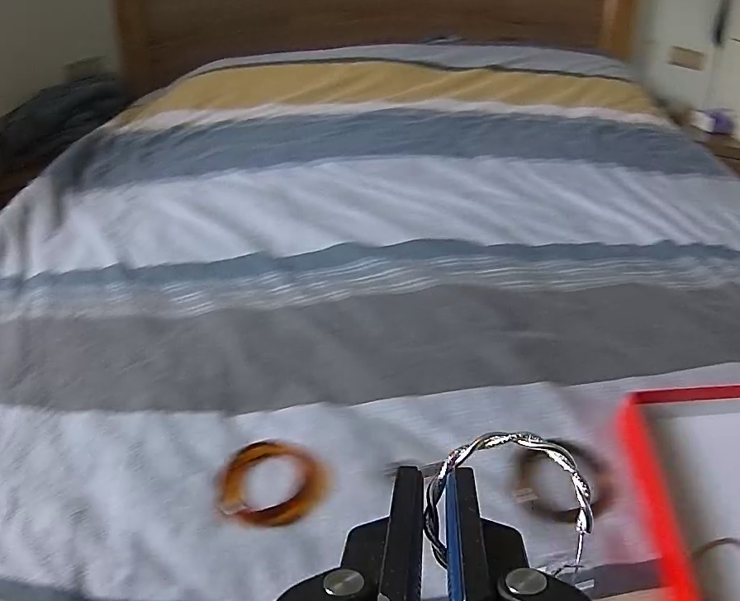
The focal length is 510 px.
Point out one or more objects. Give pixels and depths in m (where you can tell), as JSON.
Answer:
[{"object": "twisted silver bracelet", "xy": [581, 491]}, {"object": "red box", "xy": [661, 502], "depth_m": 0.300}]

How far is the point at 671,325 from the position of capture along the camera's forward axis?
19.91 inches

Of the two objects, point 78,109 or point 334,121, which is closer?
point 334,121

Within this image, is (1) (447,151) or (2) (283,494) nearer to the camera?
(2) (283,494)

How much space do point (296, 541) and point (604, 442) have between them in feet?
0.862

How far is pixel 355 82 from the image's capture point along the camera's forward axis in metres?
1.296

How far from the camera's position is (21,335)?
0.529 metres

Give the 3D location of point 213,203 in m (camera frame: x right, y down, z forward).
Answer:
(-0.255, -0.159, 0.791)

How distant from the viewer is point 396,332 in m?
0.510

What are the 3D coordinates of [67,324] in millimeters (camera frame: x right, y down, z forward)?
(-375, 19, 548)

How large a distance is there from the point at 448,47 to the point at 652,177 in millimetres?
829

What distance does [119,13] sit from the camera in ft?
4.758

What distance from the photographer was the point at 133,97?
5.357 feet

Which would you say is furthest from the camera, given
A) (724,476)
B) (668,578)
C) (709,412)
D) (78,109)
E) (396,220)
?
(78,109)

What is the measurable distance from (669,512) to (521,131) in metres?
0.965

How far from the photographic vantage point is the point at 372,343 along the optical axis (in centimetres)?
49.9

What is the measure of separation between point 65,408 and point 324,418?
26.7 centimetres

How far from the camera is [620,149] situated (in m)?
1.029
